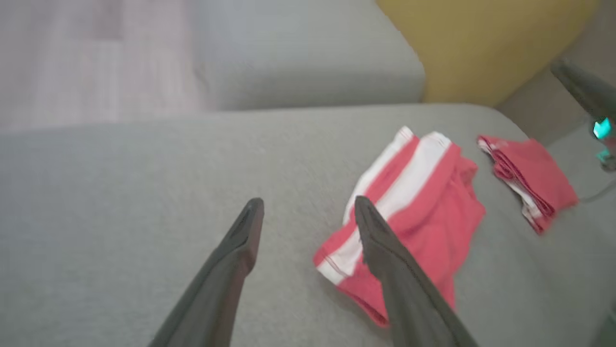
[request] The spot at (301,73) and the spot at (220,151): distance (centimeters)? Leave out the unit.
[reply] 30.0
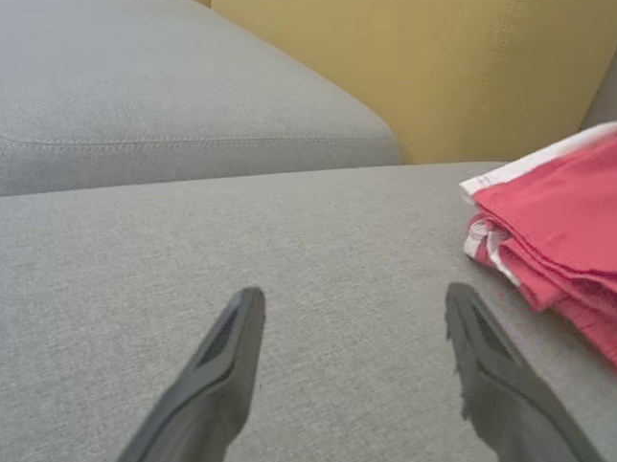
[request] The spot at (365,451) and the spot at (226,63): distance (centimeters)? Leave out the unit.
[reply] 68.8
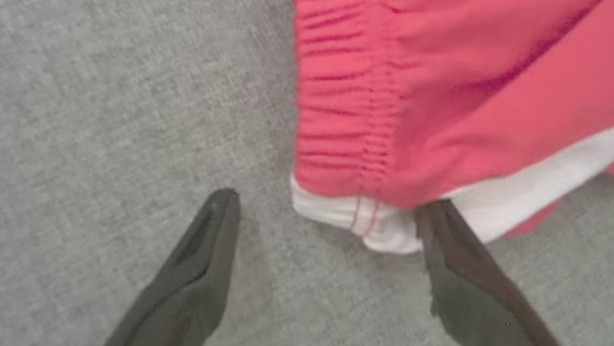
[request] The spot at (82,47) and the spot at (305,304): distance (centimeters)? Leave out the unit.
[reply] 8.0
